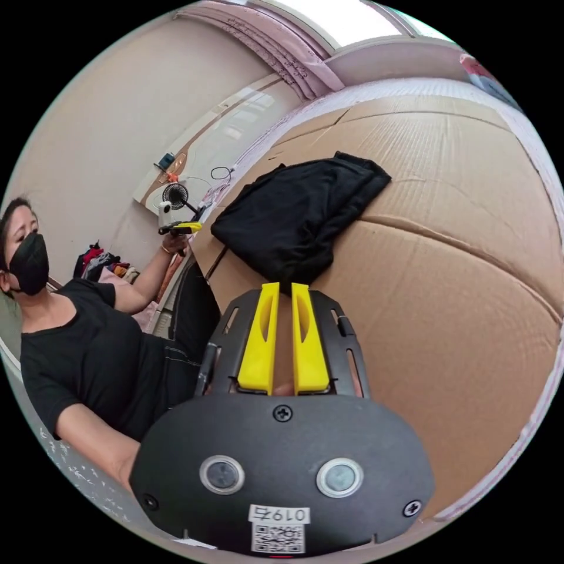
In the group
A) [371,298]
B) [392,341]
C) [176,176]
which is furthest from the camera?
[176,176]

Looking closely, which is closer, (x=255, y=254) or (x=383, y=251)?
(x=383, y=251)

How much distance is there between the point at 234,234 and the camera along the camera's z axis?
48.6 centimetres

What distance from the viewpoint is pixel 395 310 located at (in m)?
0.18

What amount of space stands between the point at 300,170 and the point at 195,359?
874mm

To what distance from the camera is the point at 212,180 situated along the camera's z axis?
1526mm

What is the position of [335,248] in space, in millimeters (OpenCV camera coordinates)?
(91, -67, 275)

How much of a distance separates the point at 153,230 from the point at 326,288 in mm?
2169

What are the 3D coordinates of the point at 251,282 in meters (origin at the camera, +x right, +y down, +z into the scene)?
(-0.078, -0.010, 0.399)

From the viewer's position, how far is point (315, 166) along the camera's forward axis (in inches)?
16.64

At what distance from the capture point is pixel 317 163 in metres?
0.42

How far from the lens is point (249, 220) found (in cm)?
49.6

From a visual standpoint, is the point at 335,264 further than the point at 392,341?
Yes

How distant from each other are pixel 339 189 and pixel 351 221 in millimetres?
72

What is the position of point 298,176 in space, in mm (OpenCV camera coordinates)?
(50, -349, 456)

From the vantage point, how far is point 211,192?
58.68 inches

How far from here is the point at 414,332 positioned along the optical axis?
15.1 cm

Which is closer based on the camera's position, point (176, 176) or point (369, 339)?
point (369, 339)

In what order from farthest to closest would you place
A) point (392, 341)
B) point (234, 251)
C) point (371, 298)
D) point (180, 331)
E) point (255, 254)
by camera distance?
point (180, 331) → point (234, 251) → point (255, 254) → point (371, 298) → point (392, 341)

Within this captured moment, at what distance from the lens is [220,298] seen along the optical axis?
0.47 m

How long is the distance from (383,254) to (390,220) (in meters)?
0.07

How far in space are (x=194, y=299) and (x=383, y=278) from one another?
2.717 feet

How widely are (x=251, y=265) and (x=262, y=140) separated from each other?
6.401 feet
